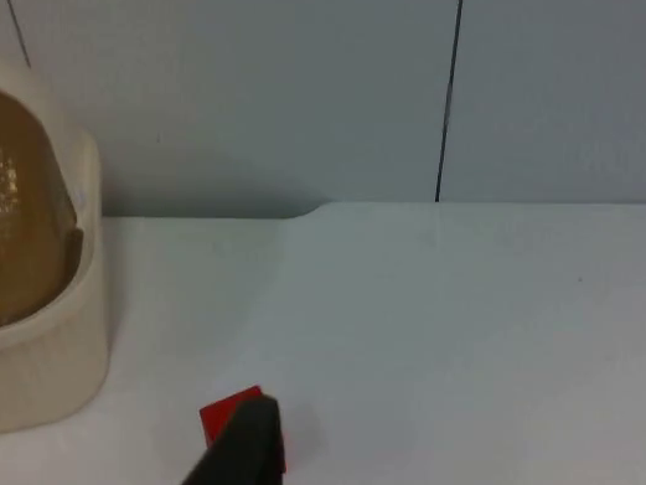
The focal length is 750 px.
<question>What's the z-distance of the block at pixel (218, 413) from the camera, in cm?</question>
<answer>54.9 centimeters from the camera.</answer>
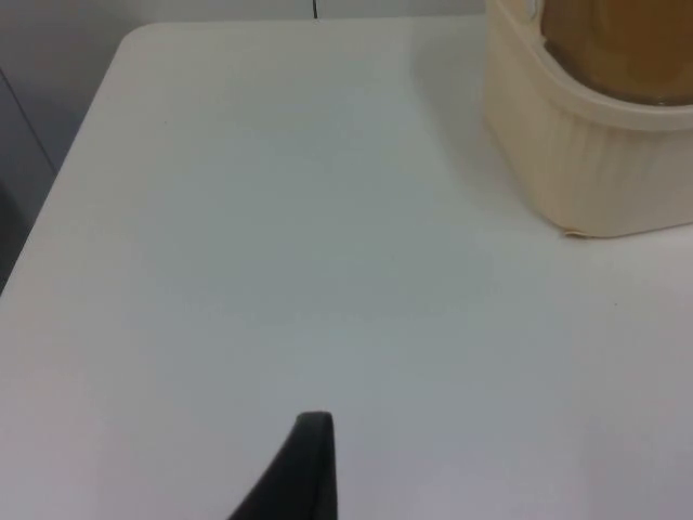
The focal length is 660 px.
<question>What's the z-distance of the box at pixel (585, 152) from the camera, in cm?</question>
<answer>45.7 centimeters from the camera.</answer>
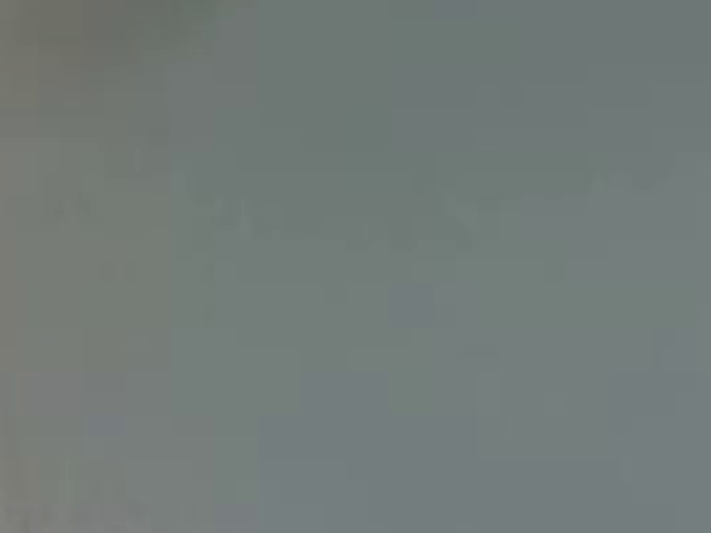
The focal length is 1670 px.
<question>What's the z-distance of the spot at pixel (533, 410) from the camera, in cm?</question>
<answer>48.2 centimeters from the camera.</answer>
